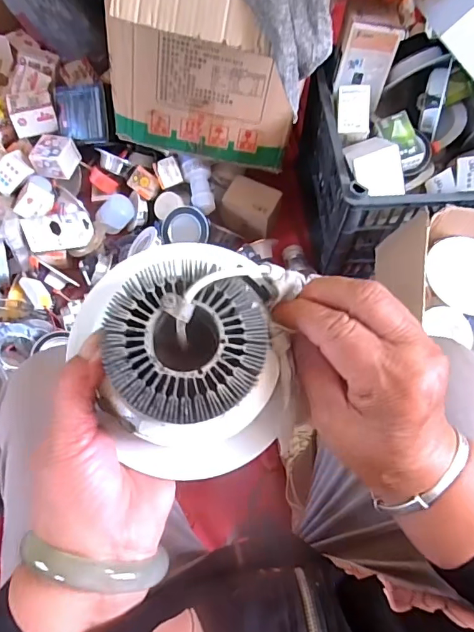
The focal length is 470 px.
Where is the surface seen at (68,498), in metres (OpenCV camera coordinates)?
(-0.079, 0.086, 0.221)

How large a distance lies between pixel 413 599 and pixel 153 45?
0.796 m

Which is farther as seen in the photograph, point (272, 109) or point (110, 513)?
point (272, 109)

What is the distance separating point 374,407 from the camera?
217mm

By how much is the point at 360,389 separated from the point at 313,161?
828mm

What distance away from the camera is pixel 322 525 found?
42.1 cm

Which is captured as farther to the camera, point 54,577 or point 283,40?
point 283,40

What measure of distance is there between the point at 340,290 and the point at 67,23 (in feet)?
3.664

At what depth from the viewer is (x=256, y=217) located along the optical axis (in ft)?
3.042

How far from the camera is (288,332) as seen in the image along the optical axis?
24.5cm

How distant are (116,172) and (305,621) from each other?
2.942ft

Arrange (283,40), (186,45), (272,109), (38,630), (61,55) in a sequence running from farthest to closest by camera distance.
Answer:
(61,55)
(272,109)
(186,45)
(283,40)
(38,630)

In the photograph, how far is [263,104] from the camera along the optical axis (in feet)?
2.654

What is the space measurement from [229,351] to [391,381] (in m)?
0.074

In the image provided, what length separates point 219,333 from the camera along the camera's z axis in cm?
22.2

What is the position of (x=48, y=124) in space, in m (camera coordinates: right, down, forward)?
(-0.379, -0.387, 0.947)

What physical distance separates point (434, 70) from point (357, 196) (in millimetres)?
274

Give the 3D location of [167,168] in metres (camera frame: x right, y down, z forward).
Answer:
(-0.139, -0.294, 0.938)

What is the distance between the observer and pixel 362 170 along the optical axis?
2.349 feet

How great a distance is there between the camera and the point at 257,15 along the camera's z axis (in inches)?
25.42

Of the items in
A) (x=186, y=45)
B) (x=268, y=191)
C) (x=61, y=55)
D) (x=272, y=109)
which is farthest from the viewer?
(x=61, y=55)

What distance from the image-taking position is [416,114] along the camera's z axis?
2.649 ft

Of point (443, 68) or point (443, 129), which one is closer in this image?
point (443, 68)
